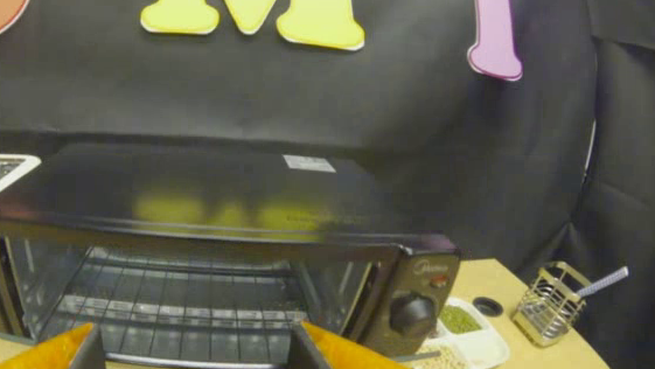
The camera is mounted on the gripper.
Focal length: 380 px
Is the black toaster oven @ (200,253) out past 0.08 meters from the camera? yep
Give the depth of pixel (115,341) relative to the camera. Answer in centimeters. 25.4 centimeters
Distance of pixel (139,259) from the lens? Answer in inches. 14.9 inches
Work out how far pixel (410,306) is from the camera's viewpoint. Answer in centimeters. 24.1 centimeters
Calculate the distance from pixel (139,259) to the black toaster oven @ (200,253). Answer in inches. 9.3 inches
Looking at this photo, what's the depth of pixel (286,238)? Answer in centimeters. 21.1 centimeters
